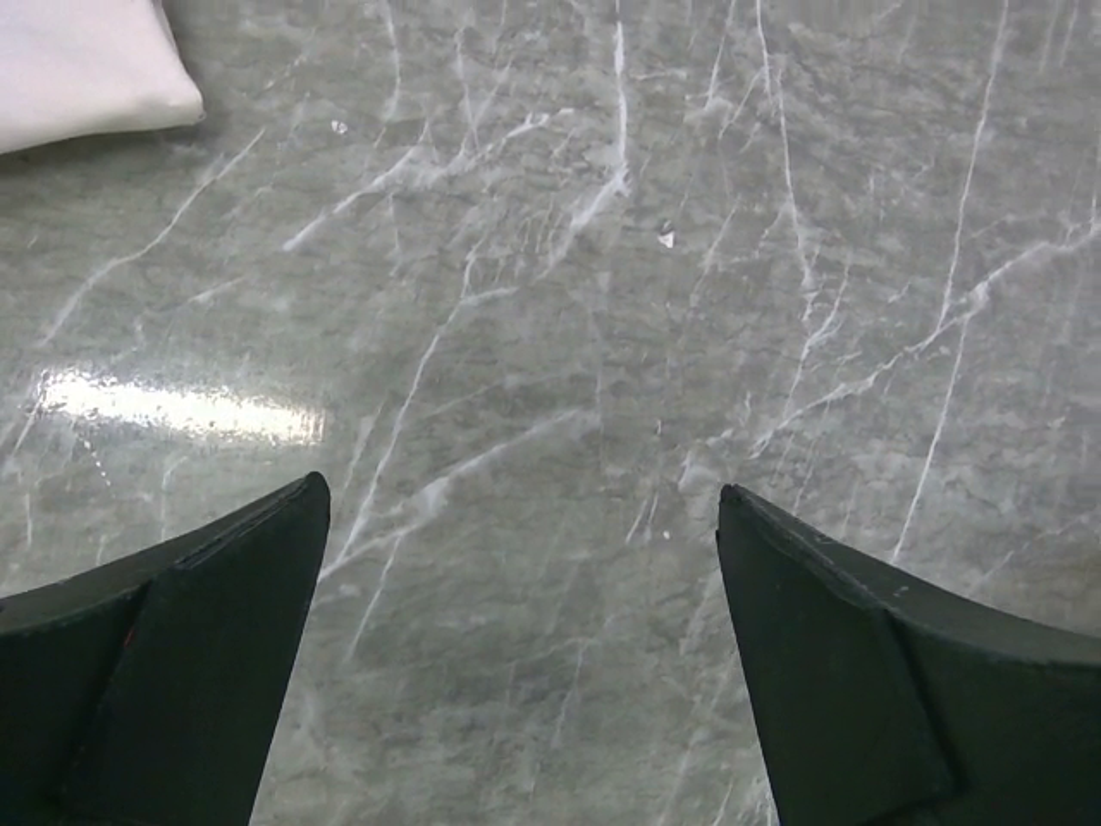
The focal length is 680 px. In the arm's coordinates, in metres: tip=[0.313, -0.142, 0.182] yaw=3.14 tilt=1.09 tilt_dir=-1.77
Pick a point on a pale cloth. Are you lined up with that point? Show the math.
Pale cloth: at (90, 67)
Going straight down, the gripper lands at: (407, 514)
Gap right in the image ~ -0.132 m
Gap up in the image ~ 0.163 m
Image right, in the arm's axes = (cos(yaw), sin(yaw)) = (cos(3.14), sin(3.14)) = (-1.000, 0.002)
Image up, in the arm's axes = (-sin(yaw), cos(yaw)) = (-0.002, -1.000)
Move = gap right * image right + gap up * image up = -0.132 * (-1.000, 0.002) + 0.163 * (-0.002, -1.000) = (0.132, -0.163) m
New position = tip + move = (0.313, -0.142) + (0.132, -0.163) = (0.445, -0.305) m
Distance to move = sqrt(0.132**2 + (-0.163)**2) = 0.210 m
Lined up (within 0.02 m)? 0.210 >= 0.02, so no
